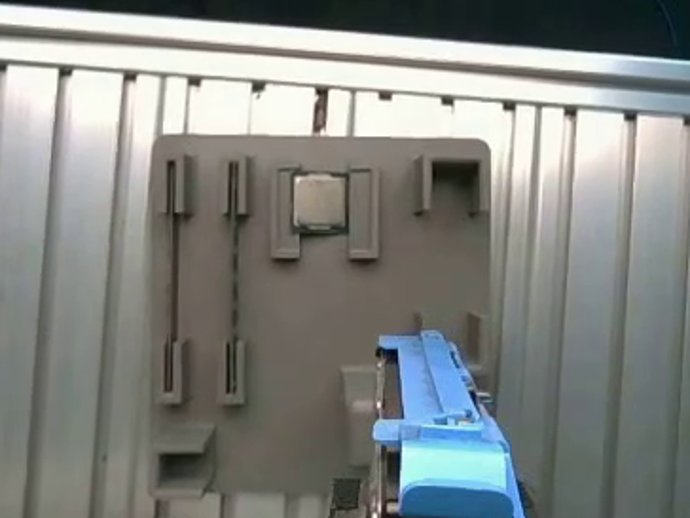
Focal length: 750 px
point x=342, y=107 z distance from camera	46.7 cm
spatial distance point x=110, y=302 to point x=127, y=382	5.0 cm
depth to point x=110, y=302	46.9 cm
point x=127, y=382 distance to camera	46.9 cm
